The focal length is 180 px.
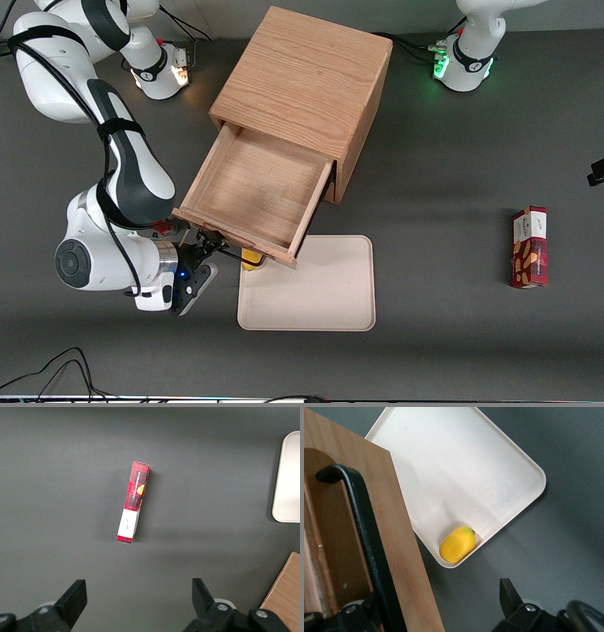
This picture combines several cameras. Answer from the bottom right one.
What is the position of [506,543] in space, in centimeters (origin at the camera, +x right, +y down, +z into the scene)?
(9.5, 4.5, 34.2)

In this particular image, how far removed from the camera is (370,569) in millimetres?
114

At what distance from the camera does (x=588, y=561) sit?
11.61 inches

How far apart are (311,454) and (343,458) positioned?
1.13 inches

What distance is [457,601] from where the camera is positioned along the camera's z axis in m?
0.383

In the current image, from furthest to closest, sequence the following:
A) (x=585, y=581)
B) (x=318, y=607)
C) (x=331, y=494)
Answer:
(x=585, y=581)
(x=331, y=494)
(x=318, y=607)

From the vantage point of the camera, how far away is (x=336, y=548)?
0.421 ft

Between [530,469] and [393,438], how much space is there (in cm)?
31.6

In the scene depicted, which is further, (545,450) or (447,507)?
(447,507)

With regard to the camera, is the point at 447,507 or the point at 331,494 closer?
the point at 331,494

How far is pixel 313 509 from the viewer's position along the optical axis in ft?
0.405

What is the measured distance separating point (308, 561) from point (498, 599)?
32.2 centimetres

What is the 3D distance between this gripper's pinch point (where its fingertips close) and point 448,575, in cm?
24.2

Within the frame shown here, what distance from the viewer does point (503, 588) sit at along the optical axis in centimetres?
12.1

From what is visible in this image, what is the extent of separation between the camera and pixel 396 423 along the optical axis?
0.418 m

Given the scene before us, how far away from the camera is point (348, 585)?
0.127 metres

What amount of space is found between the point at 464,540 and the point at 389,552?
0.566 ft

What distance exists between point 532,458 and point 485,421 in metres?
0.116

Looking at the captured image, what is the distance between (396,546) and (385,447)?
336 millimetres

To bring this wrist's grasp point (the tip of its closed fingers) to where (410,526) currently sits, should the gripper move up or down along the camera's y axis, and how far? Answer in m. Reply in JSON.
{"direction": "up", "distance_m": 0.044}

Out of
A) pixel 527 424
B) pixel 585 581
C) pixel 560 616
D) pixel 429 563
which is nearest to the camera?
pixel 560 616

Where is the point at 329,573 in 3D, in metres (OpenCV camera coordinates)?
(-0.084, 0.036, 0.119)

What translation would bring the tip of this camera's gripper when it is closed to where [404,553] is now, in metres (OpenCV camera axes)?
(-0.046, -0.017, 0.038)

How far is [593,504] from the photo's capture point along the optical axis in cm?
29.0

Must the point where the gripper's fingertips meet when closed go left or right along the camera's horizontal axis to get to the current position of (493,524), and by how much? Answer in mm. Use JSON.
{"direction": "right", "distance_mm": 80}

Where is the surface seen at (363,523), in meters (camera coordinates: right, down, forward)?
(-0.061, 0.002, 0.117)

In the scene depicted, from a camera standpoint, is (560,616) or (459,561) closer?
(560,616)
